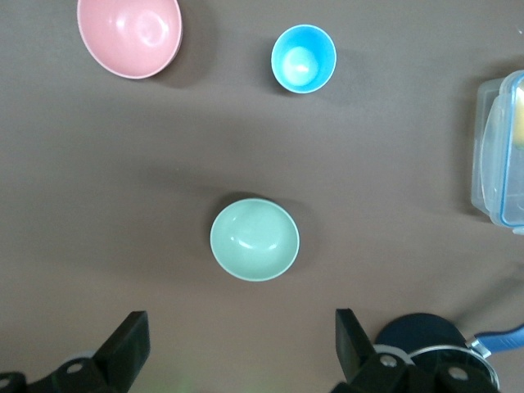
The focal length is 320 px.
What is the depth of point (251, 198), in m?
0.511
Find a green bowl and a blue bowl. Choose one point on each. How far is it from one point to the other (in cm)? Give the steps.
Green bowl: pixel (255, 239), depth ≈ 52.3 cm
Blue bowl: pixel (304, 52), depth ≈ 43.0 cm
Difference in the image plane ≈ 27.5 cm
Depth difference = 52.3 - 43.0 = 9.3 cm
Total distance = √(difference in the image plane² + depth difference²) = √(27.5² + 9.3²) = 29.0 cm
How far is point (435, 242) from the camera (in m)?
0.511
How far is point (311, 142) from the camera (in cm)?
47.8
